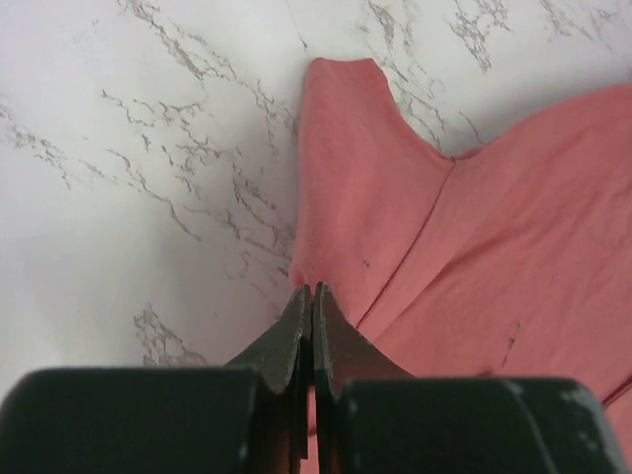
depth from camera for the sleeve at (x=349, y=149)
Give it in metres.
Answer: Its depth is about 0.267 m.
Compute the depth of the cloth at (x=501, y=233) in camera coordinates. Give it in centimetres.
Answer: Somewhere near 31.5 cm.
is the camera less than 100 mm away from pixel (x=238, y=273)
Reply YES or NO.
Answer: NO.
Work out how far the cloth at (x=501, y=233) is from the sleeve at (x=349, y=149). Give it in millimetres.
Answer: approx 141 mm
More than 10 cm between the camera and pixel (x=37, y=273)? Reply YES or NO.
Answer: YES.
